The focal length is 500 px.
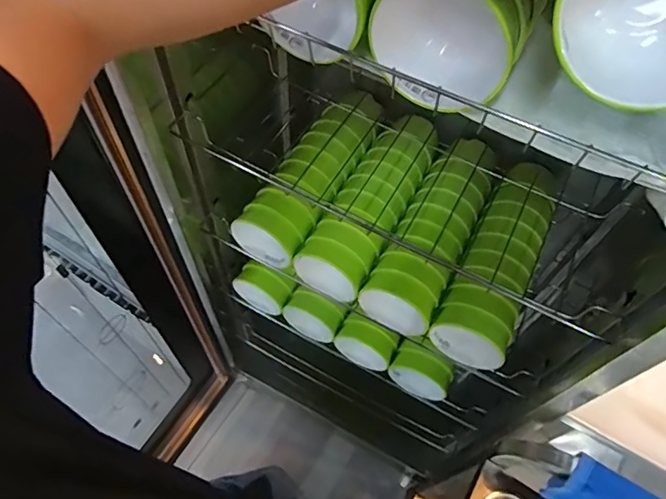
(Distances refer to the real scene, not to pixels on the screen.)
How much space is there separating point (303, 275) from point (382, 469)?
819mm

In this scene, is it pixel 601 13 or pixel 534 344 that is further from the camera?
pixel 534 344

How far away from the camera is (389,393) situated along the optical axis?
1280 mm

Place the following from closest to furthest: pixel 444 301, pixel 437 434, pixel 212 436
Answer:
pixel 444 301
pixel 437 434
pixel 212 436

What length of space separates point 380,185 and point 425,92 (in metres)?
0.376

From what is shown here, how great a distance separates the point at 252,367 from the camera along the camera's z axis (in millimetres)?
1303

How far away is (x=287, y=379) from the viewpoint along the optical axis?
1.330 metres

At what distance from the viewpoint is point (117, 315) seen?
0.751 metres

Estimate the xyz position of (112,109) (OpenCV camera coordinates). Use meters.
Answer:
(-0.233, -0.150, 0.530)

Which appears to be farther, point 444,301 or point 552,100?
point 444,301

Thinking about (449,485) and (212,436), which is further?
(212,436)

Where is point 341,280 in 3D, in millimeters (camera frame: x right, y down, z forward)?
(13, 44, 763)

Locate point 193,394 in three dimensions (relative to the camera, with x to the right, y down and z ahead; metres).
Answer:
(-0.332, 0.342, 1.234)

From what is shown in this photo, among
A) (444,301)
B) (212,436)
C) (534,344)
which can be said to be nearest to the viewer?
(444,301)

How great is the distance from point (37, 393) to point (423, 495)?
101.6cm

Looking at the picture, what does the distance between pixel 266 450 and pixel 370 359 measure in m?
0.555

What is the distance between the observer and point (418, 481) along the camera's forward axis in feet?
3.855

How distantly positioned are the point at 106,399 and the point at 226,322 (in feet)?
1.133

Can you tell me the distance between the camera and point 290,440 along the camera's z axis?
134.7 cm

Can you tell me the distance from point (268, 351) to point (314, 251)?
59.0 cm

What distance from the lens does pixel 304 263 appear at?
77.3 cm

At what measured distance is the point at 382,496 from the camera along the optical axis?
1329 millimetres

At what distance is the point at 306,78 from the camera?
0.903 m
